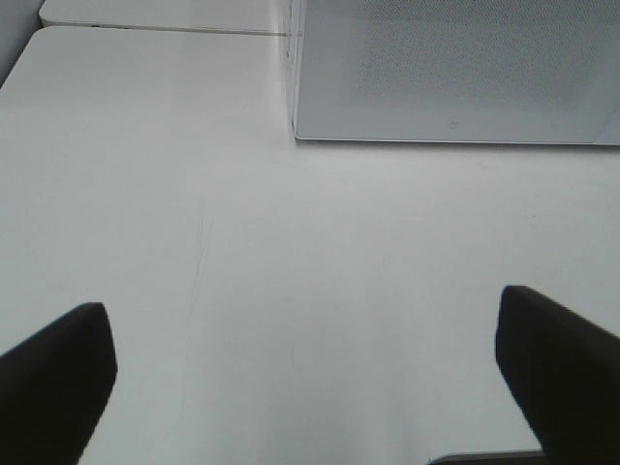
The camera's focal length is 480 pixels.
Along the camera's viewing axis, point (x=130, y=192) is 505mm out.
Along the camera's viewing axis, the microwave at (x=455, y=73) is 508mm out.
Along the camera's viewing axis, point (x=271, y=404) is 374mm out.
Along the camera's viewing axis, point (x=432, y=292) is 451mm out.
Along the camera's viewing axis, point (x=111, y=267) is 444mm out.
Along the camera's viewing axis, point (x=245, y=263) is 457mm out.
